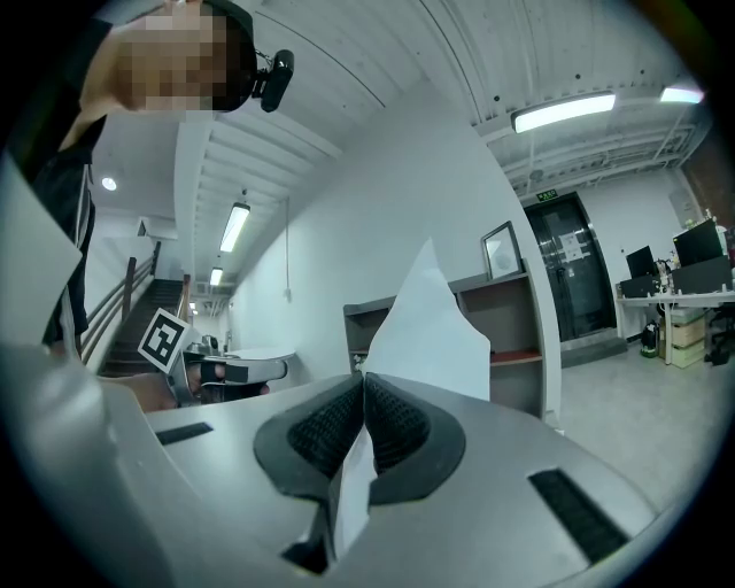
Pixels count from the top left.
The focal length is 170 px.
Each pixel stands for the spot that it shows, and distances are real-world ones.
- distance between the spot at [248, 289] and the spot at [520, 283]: 3546 mm
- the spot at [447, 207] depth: 746 mm
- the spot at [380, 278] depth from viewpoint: 980 mm
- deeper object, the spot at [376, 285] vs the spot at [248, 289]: The spot at [248, 289]
